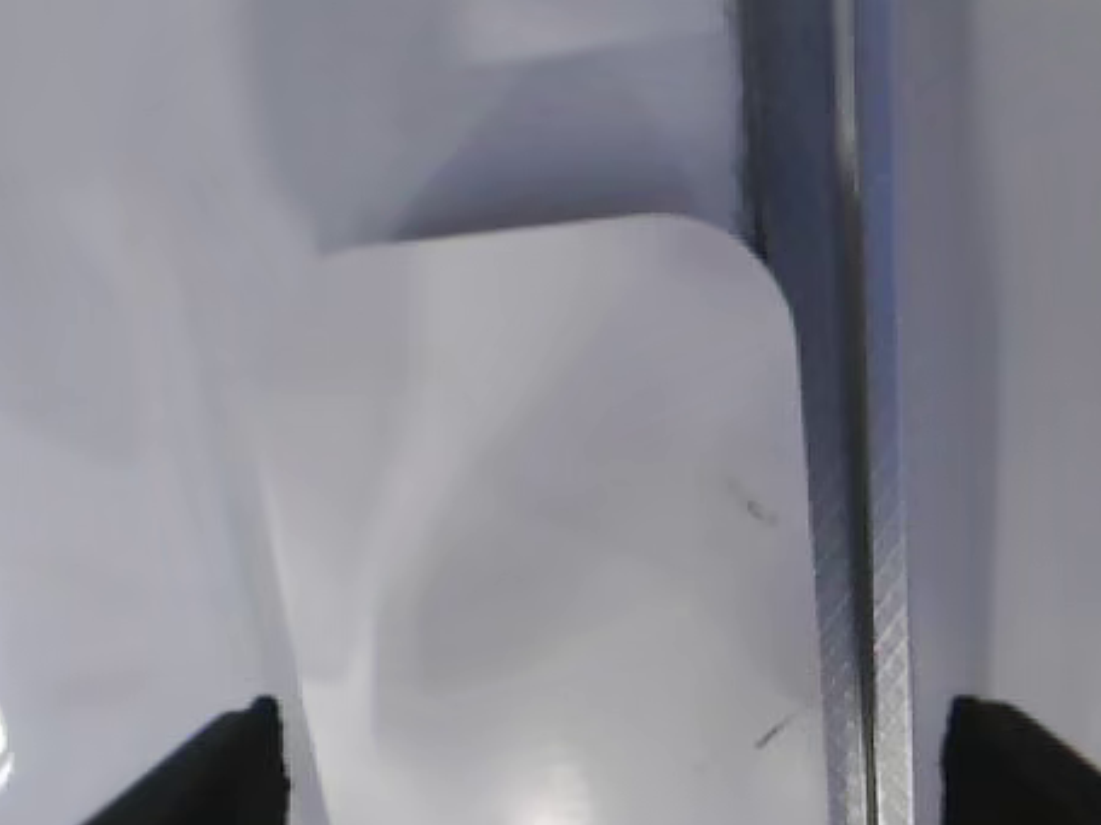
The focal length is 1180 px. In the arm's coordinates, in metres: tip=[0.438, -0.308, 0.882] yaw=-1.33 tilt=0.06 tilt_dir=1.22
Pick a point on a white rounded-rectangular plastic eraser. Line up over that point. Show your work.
White rounded-rectangular plastic eraser: pixel (577, 700)
Where the gripper would land: (611, 688)
Error right in the image ≈ -0.003 m
Error up in the image ≈ -0.001 m
Image right, in the arm's axes = (cos(yaw), sin(yaw)) = (cos(-1.33), sin(-1.33)) = (0.238, -0.971)
Image up, in the arm's axes = (-sin(yaw), cos(yaw)) = (0.971, 0.238)
Move = error right × image right + error up × image up = -0.003 × (0.238, -0.971) + (-0.001) × (0.971, 0.238) = (-0.002, 0.003) m
New position = tip + move = (0.438, -0.308) + (-0.002, 0.003) = (0.436, -0.305) m
Length of the move = √((-0.002)² + 0.003²) = 0.004 m
Lined up already (within 0.02 m)? 0.004 < 0.02, so yes
